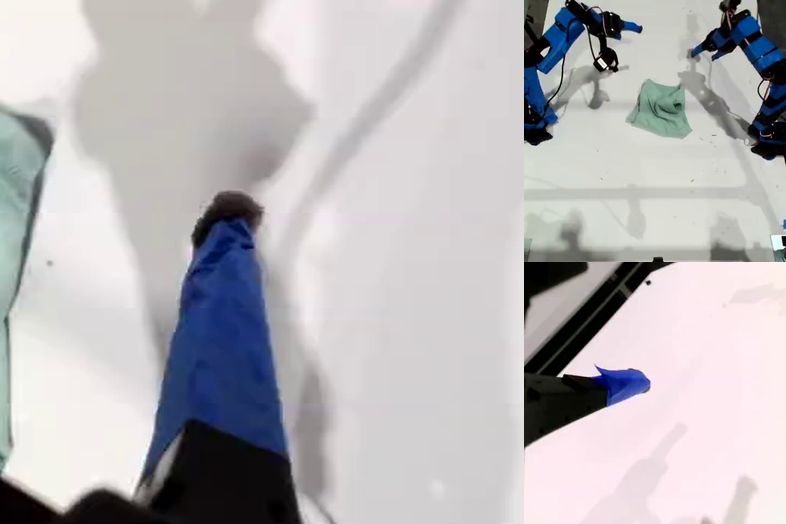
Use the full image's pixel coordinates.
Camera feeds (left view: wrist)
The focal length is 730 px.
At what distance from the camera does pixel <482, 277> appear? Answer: 0.279 m, roughly.
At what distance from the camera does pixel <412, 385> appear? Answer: 0.300 m, roughly.
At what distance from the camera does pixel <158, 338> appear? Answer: 0.315 m, roughly.
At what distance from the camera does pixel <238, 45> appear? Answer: 0.267 m, roughly.
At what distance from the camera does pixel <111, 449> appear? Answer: 0.342 m, roughly.
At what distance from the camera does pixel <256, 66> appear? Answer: 0.268 m, roughly.
